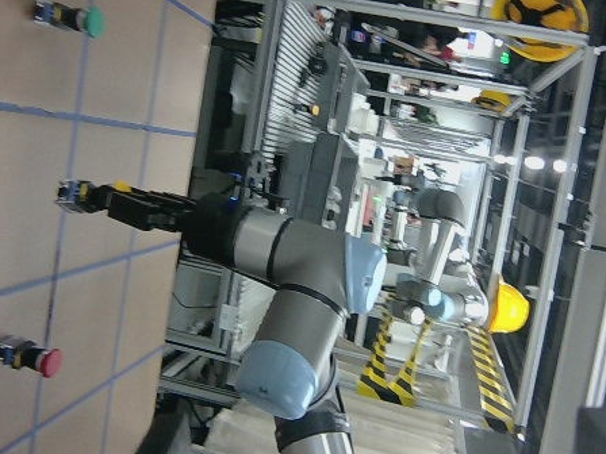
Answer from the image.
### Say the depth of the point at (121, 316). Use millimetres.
1210 mm.

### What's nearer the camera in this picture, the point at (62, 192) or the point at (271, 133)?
The point at (62, 192) is nearer the lens.

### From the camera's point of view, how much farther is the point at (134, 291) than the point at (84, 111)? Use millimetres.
312 mm.

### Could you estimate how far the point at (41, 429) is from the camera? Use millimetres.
1015 mm or so.

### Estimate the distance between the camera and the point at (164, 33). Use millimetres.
Somewhere near 1133 mm.

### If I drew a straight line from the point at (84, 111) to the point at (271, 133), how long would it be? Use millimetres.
My estimate is 1115 mm.

